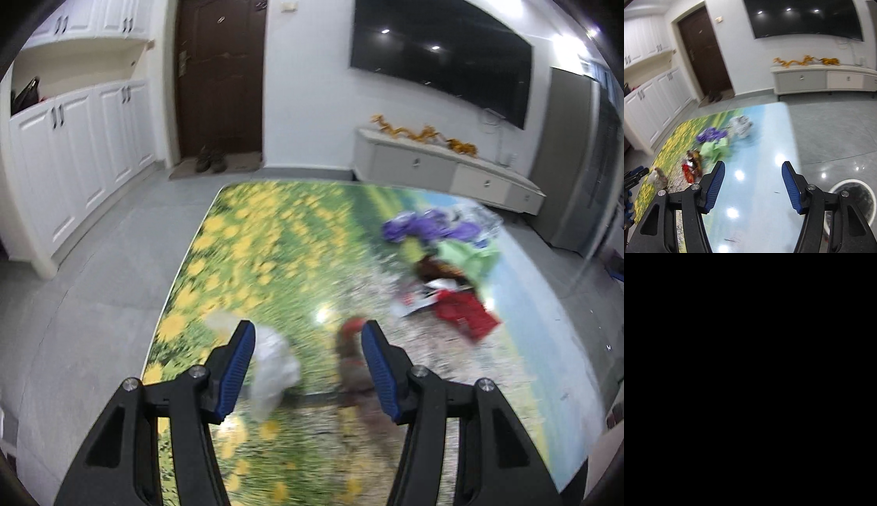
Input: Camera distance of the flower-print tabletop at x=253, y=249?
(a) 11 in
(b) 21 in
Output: a
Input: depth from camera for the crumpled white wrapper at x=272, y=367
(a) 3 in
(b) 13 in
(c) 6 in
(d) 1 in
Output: c
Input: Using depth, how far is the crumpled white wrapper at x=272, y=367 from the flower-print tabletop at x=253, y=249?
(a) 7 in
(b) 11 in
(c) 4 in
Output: a
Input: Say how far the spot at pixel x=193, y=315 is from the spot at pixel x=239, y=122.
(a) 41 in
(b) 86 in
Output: b
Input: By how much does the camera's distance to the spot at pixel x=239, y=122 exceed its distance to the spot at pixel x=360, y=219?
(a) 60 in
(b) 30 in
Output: a
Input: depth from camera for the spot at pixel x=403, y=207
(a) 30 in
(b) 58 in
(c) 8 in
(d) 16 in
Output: d
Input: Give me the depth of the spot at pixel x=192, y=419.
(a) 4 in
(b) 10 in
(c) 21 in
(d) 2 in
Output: d
